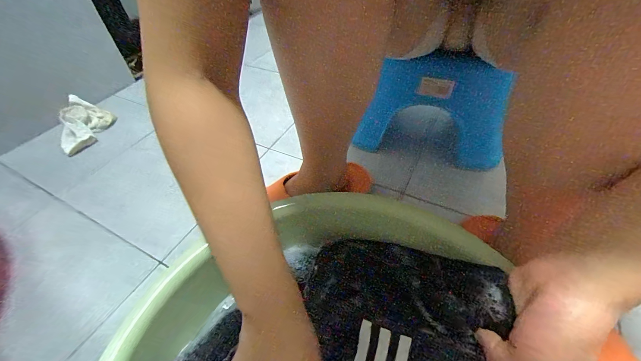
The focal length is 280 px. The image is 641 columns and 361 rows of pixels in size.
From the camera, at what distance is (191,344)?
0.288 meters

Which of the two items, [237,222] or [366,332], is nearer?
[237,222]

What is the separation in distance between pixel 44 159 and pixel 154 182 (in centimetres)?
33.8

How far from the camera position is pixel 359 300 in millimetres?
299

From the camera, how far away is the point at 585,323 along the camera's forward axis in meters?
0.181

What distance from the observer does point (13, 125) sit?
633 mm

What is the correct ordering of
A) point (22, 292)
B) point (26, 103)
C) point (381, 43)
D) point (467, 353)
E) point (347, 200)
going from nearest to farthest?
point (467, 353)
point (347, 200)
point (381, 43)
point (22, 292)
point (26, 103)

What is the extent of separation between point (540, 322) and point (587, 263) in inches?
2.04

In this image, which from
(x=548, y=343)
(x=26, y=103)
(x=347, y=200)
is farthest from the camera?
(x=26, y=103)

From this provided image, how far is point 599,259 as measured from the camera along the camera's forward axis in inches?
7.57

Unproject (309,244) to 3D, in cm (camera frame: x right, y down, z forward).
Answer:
(-1.3, 7.2, 32.3)

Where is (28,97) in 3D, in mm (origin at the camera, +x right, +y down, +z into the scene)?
(-661, -188, 642)

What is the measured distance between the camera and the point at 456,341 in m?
0.244

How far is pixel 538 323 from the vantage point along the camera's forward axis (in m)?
0.200

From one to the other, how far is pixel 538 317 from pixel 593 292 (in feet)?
0.123

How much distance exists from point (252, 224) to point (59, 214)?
1.887 feet

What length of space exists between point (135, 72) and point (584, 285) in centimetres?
109.3

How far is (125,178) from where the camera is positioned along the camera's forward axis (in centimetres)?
71.5

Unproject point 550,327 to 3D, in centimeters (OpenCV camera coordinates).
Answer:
(15.6, 10.0, 19.3)

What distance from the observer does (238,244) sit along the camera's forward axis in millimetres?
241

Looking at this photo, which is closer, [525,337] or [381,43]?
[525,337]

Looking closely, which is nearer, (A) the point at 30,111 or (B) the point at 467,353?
(B) the point at 467,353

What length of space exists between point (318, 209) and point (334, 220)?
2.4cm
